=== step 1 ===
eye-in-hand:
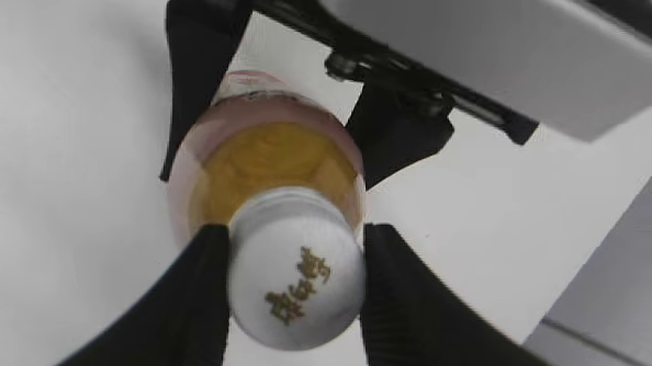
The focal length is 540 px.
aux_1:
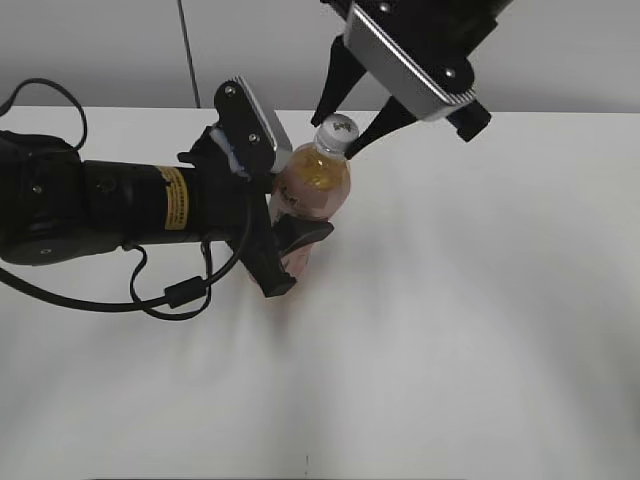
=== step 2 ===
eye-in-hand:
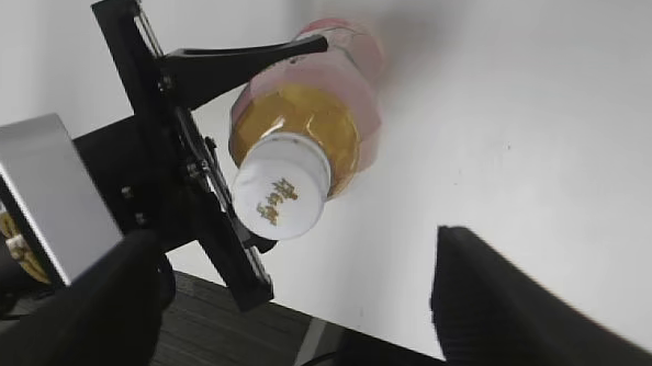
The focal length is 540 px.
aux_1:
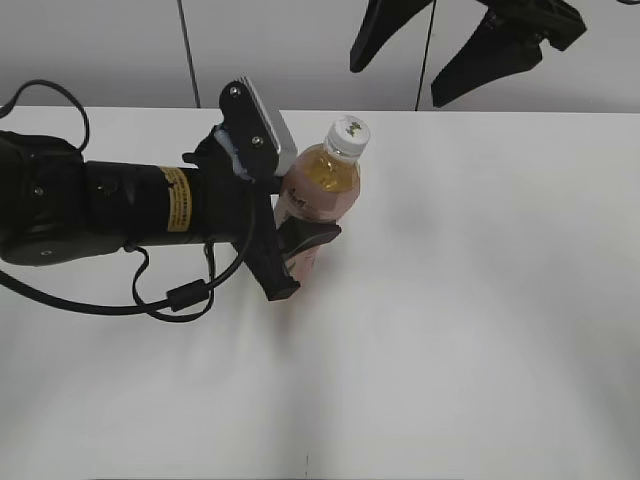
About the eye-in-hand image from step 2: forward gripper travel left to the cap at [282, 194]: 2 in.
